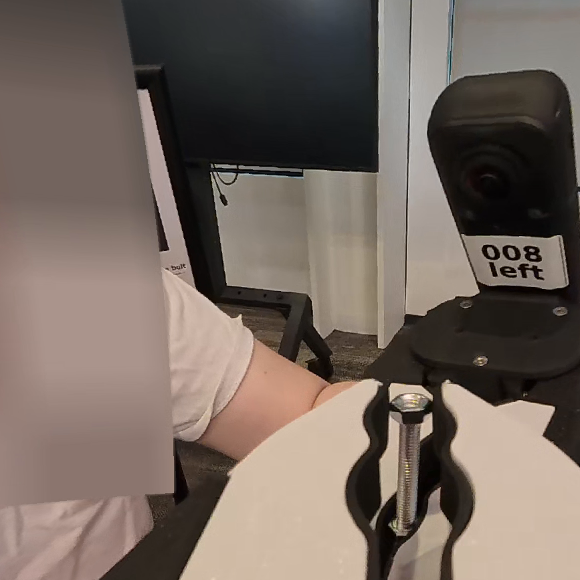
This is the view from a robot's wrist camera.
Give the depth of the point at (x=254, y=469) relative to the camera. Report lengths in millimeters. 94 mm
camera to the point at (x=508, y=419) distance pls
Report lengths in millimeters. 100 mm
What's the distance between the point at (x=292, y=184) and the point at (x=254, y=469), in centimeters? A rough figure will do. 307 cm
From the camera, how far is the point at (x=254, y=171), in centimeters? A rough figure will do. 322 cm
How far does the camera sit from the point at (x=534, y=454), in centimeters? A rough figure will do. 9 cm
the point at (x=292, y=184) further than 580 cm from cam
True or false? False
